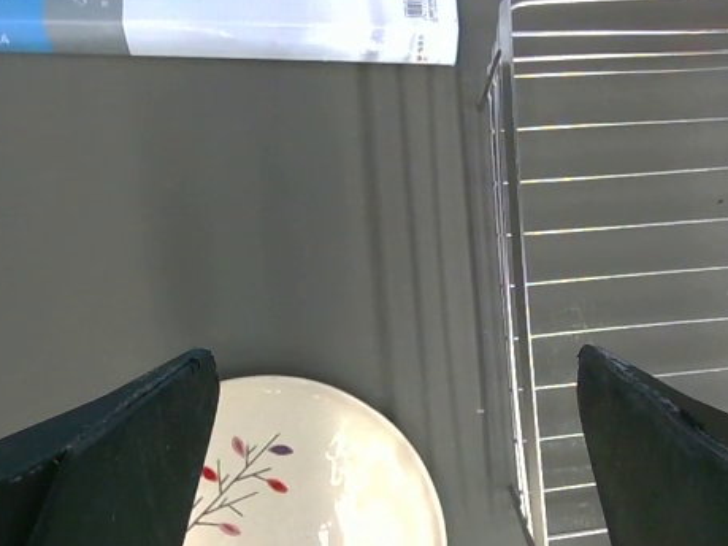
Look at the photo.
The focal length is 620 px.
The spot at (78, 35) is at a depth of 35 centimeters.
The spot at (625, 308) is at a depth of 38 centimeters.
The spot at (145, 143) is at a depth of 36 centimeters.
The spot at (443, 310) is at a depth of 37 centimeters.
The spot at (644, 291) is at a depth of 38 centimeters.
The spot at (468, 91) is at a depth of 38 centimeters.
